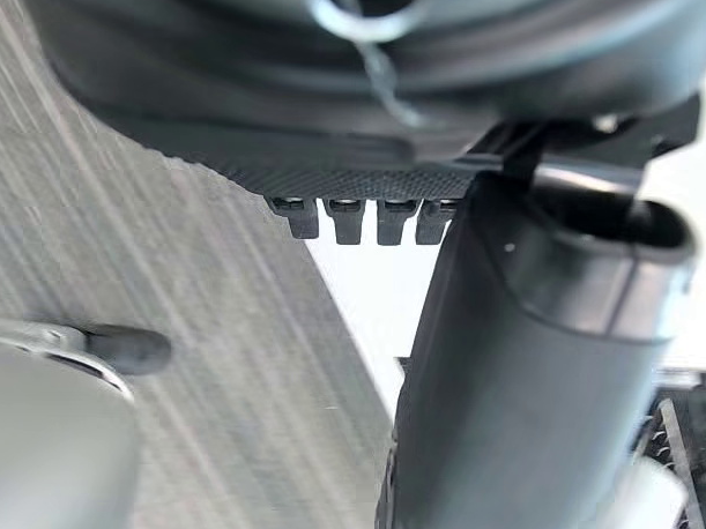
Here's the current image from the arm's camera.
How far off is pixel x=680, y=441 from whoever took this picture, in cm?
33.1 cm

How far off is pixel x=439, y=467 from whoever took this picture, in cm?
6.0 cm

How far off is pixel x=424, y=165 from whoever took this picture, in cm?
6.1 cm

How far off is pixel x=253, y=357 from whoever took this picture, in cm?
64.0 cm

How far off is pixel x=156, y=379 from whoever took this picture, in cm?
56.3 cm

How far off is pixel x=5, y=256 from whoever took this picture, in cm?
48.4 cm

